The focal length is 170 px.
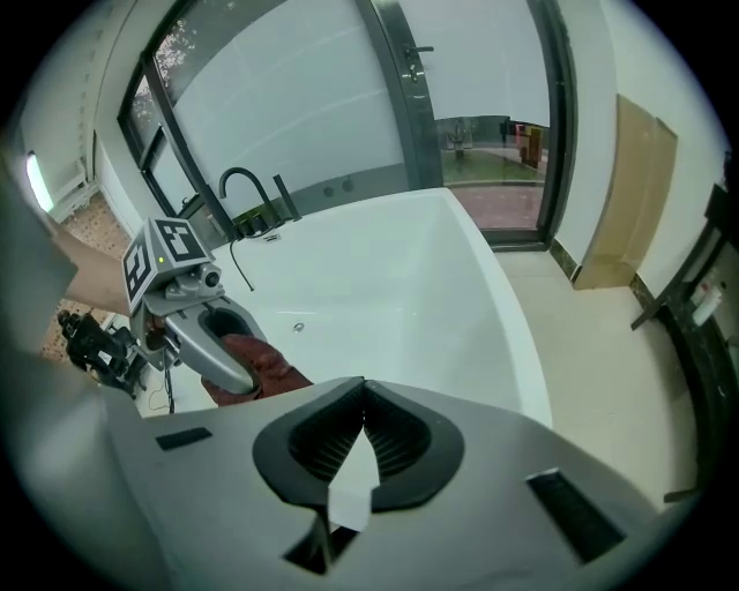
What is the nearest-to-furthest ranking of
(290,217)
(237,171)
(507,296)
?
(507,296), (237,171), (290,217)

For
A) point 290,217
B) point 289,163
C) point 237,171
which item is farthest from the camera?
point 289,163

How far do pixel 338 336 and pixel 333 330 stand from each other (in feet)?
0.140

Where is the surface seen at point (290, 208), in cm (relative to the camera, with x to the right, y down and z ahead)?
(-30.0, -33.0, 58.8)

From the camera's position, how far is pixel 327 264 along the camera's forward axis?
2.212 ft

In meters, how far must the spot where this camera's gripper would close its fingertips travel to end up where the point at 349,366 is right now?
0.565

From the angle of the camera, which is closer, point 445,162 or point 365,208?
point 365,208

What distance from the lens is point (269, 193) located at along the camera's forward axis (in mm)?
1000

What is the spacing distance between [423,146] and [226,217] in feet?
5.127

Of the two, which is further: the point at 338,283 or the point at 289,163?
the point at 289,163

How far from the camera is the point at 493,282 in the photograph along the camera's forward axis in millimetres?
212

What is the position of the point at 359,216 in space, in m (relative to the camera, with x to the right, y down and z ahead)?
(-0.032, -0.255, 0.534)

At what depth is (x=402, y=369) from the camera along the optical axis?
0.569m

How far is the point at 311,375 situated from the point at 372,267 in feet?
1.595

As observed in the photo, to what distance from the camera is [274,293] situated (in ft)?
2.781

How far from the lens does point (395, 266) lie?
0.615m

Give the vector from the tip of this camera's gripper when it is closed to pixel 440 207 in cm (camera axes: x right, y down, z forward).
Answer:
(20.6, -30.1, 33.3)

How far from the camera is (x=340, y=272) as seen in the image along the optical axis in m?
0.685

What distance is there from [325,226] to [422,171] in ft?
1.940

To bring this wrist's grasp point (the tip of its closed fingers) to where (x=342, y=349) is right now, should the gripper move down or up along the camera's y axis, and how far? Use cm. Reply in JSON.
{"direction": "down", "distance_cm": 16.3}

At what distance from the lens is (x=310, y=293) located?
0.787m

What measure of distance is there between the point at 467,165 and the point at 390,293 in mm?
793

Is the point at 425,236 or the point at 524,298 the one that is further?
the point at 524,298

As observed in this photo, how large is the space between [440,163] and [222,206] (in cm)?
163.2

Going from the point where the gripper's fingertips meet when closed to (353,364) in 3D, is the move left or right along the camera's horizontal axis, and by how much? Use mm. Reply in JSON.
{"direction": "left", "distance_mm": 52}

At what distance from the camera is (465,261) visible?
286mm

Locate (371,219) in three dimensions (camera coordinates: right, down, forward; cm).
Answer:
(0.5, -24.3, 53.4)
